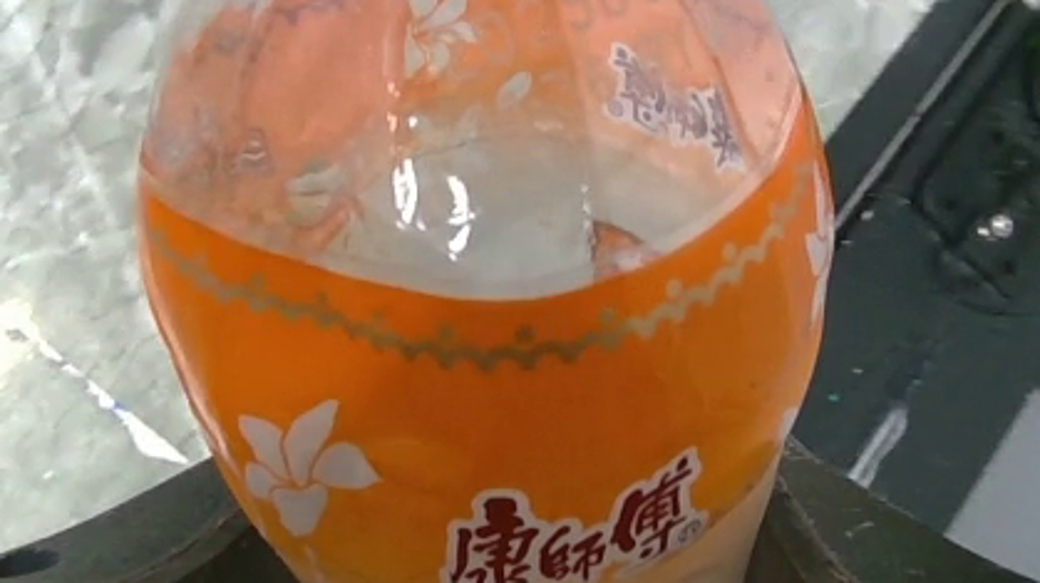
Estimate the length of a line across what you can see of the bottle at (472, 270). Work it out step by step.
Real size: about 5.3 cm
Edge pixels: (145, 270), (827, 270)
Apparent size = 827 - 145 = 682 px
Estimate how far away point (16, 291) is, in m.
0.298
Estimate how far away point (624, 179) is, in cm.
6.4
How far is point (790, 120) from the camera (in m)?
0.076
